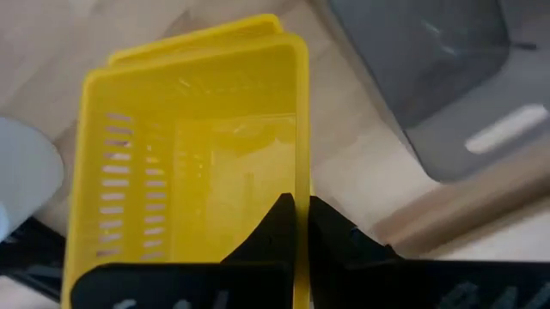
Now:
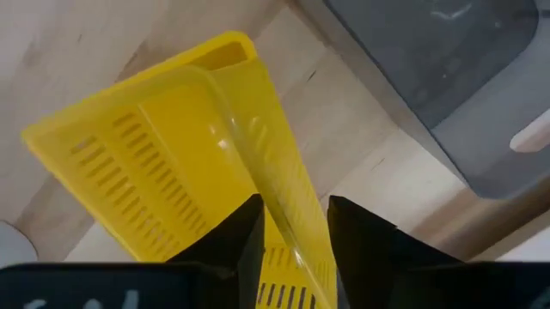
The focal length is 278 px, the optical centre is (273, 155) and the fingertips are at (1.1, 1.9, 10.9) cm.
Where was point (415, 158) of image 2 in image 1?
[393, 151]
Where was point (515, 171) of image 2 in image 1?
[464, 164]
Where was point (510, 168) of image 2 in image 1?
[461, 162]
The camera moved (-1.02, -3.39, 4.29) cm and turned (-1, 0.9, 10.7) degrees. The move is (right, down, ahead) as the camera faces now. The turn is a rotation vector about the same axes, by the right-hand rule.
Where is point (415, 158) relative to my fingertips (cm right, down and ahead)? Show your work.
Same point in image 1: (393, 151)
Lens distortion: small
Corrected for the turn = (393, 151) rotated by (1, -0.9, -10.7) degrees = (385, 125)
Disparity in y = 125 - 158 = -33 px
Pixels from centre = 125 - 155 = -30 px
Depth = (focal length · move down - pixels from centre · move ahead) / disparity = (278 · (-3.39) - (-30) · 4.29) / (-33) = (-942.42 - (-128.7)) / (-33) = -813.72 / (-33) = 24.7 cm
Right of the camera ≈ 12.8 cm
Down from the camera ≈ 0.2 cm
Offset = (right, down, depth) - fingertips = (12.8, 0.2, 24.7) - (1.1, 1.9, 10.9) = (11.7, -1.7, 13.8) cm
Is that point where the fingertips would close? no
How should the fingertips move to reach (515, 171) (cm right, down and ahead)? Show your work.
Same point in image 1: (464, 164)
Lens distortion: small
Corrected for the turn = (464, 164) rotated by (1, -0.9, -10.7) degrees = (456, 124)
Disparity in x = 456 - 515 = -59 px
Pixels from centre = 456 - 273 = 183 px
Depth = (focal length · move right - pixels from centre · move ahead) / disparity = (278 · (-1.02) - 183 · 4.29) / (-59) = (-283.56 - 785.07) / (-59) = -1068.63 / (-59) = 18.1 cm
Right of the camera ≈ 16.0 cm
Down from the camera ≈ 1.0 cm
Offset = (right, down, depth) - fingertips = (16.0, 1.0, 18.1) - (1.1, 1.9, 10.9) = (14.9, -0.9, 7.2) cm
Is that point where the fingertips would close? no
